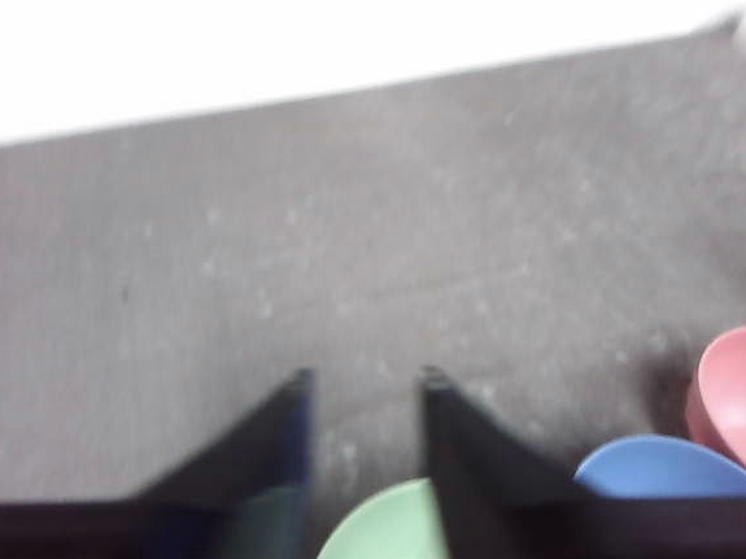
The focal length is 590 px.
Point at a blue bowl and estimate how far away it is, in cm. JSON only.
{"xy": [667, 468], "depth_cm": 40.9}
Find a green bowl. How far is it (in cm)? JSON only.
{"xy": [384, 541], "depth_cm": 37.1}
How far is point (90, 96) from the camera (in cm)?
71.6
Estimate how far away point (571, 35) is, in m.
0.906
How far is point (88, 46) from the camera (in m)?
0.675
